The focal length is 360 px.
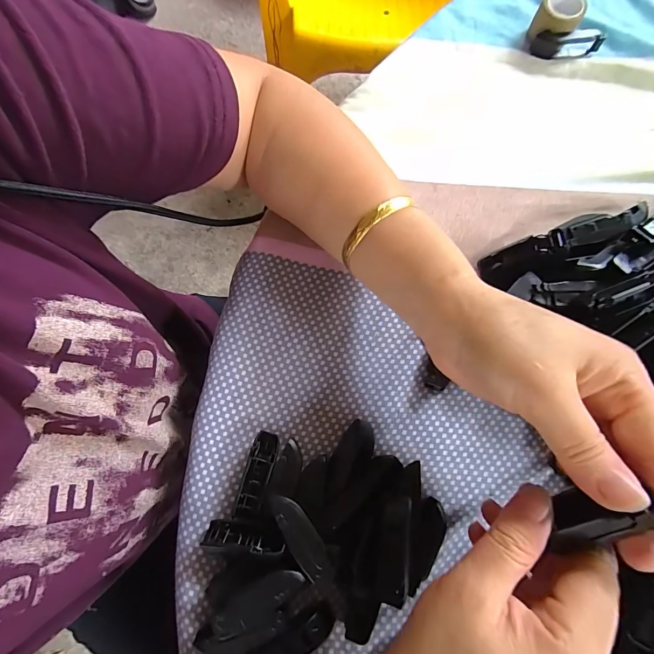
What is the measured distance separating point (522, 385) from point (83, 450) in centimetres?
23.8

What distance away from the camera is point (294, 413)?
248 millimetres

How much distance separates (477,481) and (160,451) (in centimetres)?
22.4

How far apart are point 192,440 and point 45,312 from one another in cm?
12.0

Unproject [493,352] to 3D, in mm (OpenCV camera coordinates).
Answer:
(69, 11, 151)

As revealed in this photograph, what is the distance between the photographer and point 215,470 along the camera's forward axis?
0.783 ft

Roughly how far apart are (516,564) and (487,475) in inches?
3.80

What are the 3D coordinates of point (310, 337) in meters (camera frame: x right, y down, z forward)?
(-0.012, 0.008, 0.259)

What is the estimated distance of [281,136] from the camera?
227 millimetres

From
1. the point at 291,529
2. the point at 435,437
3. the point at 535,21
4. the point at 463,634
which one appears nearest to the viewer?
the point at 463,634

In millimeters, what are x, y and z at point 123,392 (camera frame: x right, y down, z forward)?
(-127, 41, 222)

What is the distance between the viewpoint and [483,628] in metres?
0.138

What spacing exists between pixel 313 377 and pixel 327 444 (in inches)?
1.83

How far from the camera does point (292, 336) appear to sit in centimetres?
25.9

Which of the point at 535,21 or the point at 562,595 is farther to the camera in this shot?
the point at 535,21

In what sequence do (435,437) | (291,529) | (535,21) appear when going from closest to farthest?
(291,529) < (435,437) < (535,21)

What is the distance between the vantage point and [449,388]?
0.253 metres

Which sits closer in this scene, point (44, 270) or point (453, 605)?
point (453, 605)

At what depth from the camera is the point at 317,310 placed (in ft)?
0.864

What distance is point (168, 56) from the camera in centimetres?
19.9

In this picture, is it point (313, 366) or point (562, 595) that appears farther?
point (313, 366)

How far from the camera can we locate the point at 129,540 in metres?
0.240

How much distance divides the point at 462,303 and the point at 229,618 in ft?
0.668
